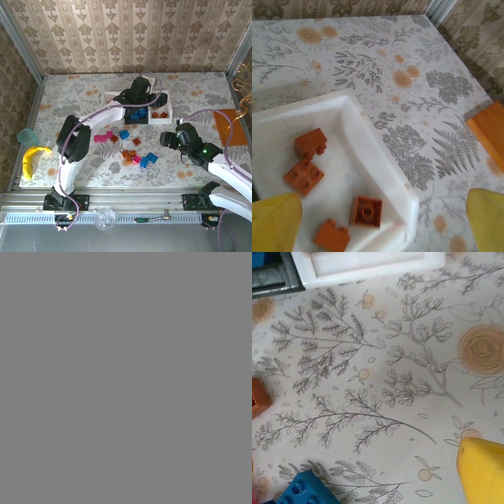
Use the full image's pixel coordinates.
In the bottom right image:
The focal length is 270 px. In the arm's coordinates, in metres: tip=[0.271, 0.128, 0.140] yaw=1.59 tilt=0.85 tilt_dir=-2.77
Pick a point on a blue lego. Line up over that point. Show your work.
Blue lego: pixel (304, 500)
Going straight down, the gripper lands at: (414, 449)
Offset right in the picture ≈ -0.081 m
Offset up in the picture ≈ -0.035 m
Picture right, in the arm's axes = (cos(yaw), sin(yaw)) = (cos(1.59), sin(1.59)) = (-0.019, 1.000)
Picture up, in the arm's axes = (-sin(yaw), cos(yaw)) = (-1.000, -0.019)
Move = offset right * picture right + offset up * picture up = -0.081 * (-0.019, 1.000) + (-0.035) * (-1.000, -0.019) = (0.037, -0.080) m
Target = tip + move = (0.271, 0.128) + (0.037, -0.080) = (0.308, 0.048) m
Length of the move = sqrt(0.037^2 + (-0.080)^2) = 0.088 m
Already lined up (within 0.02 m)? 0.088 >= 0.02, so no
